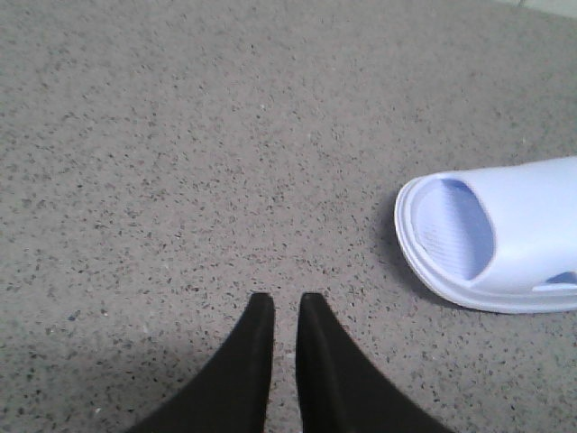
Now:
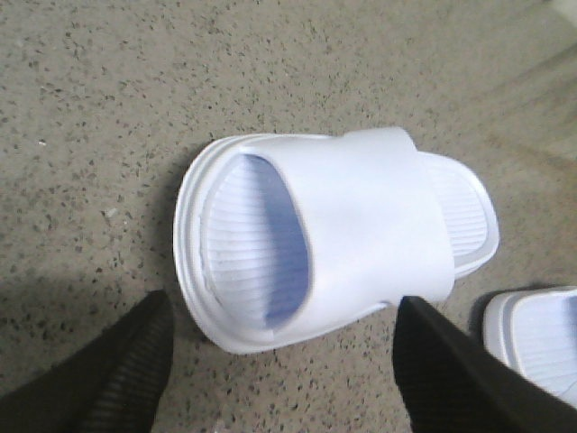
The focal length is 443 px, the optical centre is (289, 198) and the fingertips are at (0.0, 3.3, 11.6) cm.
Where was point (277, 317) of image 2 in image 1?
[472, 274]
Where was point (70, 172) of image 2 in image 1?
[334, 194]
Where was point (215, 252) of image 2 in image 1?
[423, 230]
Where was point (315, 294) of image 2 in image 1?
[498, 254]
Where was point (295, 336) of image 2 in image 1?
[488, 286]
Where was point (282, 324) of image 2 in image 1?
[476, 277]
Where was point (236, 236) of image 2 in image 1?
[438, 228]
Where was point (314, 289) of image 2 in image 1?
[497, 251]
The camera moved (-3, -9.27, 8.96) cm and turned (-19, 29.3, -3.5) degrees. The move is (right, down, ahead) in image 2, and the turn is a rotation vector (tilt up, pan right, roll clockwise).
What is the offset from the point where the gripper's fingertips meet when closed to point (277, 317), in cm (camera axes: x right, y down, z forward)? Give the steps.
Same point in image 1: (472, 274)
Lens distortion: small
With the camera's turn undone = (472, 274) rotated by (19, -29.3, 3.5) degrees = (234, 126)
Shift in y = 126 - 317 = -191 px
Pixels from centre = 126 - 198 = -72 px
Depth = (focal length * move down - pixels from centre * move ahead) / shift = (443 * (-9.27) - (-72) * 8.96) / (-191) = (-4106.61 - (-645.12)) / (-191) = -3461.49 / (-191) = 18.1 cm
Right of the camera = (x - centre x) * depth / focal length = (277 - 289) * 18.1 / 443 = -0.5 cm
Down from the camera = (y - centre y) * depth / focal length = (317 - 198) * 18.1 / 443 = 4.9 cm
From the fingertips = (right, down, depth) - fingertips = (-0.5, 4.9, 18.1) - (0.0, 3.3, 11.6) = (-0.5, 1.6, 6.5) cm
Between the fingers? no
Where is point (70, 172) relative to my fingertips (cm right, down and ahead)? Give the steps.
Same point in image 1: (334, 194)
Lens distortion: small
With the camera's turn undone = (334, 194) rotated by (19, -29.3, 3.5) degrees = (95, 26)
Shift in y = 26 - 172 = -146 px
Pixels from centre = 26 - 198 = -172 px
Depth = (focal length * move down - pixels from centre * move ahead) / shift = (443 * (-9.27) - (-172) * 8.96) / (-146) = (-4106.61 - (-1541.12)) / (-146) = -2565.49 / (-146) = 17.6 cm
Right of the camera = (x - centre x) * depth / focal length = (70 - 289) * 17.6 / 443 = -8.7 cm
Down from the camera = (y - centre y) * depth / focal length = (172 - 198) * 17.6 / 443 = -1.0 cm
From the fingertips = (right, down, depth) - fingertips = (-8.7, -1.0, 17.6) - (0.0, 3.3, 11.6) = (-8.7, -4.3, 6.0) cm
Between the fingers? no
